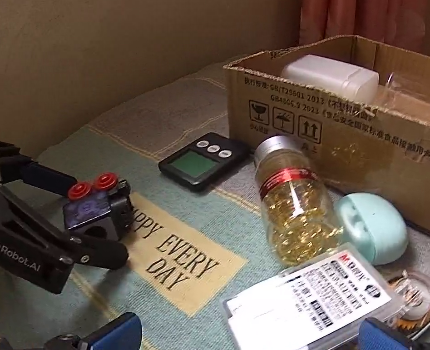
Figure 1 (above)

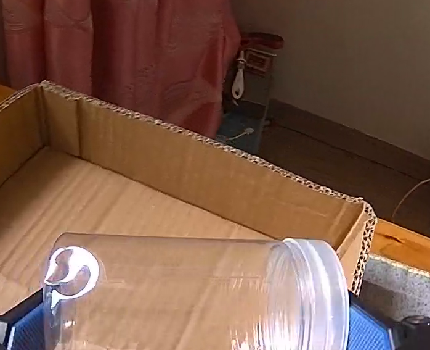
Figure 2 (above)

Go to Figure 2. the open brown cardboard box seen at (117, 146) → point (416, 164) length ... 112.6 centimeters
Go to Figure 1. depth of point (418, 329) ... 14.9 centimeters
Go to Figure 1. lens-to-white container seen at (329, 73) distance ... 31.1 centimeters
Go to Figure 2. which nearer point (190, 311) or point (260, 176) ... point (190, 311)
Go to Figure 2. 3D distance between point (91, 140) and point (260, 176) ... 13.0 centimeters
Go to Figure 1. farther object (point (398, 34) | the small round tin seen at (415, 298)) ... point (398, 34)
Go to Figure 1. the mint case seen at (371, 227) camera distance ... 19.7 centimeters
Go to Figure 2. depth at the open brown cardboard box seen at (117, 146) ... 32.7 centimeters
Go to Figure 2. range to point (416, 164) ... 124.3 centimeters
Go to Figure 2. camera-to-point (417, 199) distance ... 119.8 centimeters
